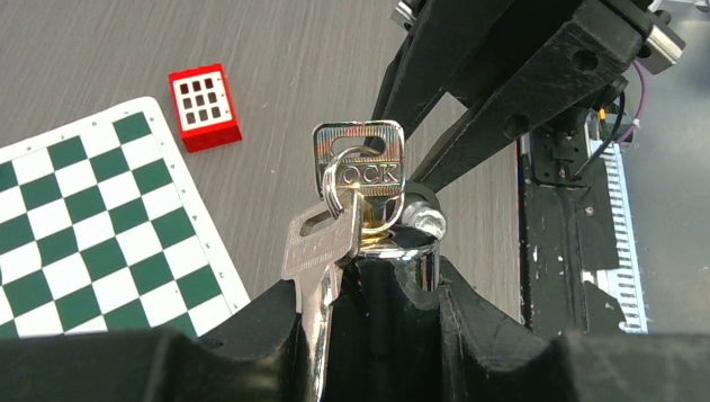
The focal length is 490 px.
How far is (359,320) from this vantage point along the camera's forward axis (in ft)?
0.304

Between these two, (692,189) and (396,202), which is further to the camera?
(692,189)

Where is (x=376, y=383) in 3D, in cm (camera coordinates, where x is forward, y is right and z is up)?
(9.2, 0.4, -3.5)

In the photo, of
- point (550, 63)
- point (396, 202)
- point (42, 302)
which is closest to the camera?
point (396, 202)

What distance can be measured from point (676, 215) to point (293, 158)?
1.536 ft

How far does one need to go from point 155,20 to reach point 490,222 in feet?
1.703

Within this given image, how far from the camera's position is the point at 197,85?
1.945ft

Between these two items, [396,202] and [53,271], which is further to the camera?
[53,271]

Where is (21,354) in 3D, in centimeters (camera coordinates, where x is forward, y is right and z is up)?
(3.6, -2.3, -1.1)

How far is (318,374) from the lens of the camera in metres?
0.090

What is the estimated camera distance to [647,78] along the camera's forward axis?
647 millimetres

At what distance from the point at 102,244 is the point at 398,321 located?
1.716 feet

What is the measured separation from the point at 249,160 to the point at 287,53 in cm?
17.1

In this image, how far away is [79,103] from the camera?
0.619m

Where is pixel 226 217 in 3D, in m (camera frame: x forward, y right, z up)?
(0.554, -0.141, -0.019)

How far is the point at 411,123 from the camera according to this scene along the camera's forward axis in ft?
0.578

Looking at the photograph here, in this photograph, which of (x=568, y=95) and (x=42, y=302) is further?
(x=42, y=302)

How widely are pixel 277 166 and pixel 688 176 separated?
1.680 ft

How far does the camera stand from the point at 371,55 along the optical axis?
0.660 meters

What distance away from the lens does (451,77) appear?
0.530ft

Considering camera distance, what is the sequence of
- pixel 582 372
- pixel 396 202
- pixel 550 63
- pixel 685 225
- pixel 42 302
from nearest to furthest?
pixel 582 372
pixel 396 202
pixel 550 63
pixel 42 302
pixel 685 225

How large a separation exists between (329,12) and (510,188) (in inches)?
14.07

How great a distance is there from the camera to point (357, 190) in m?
0.094
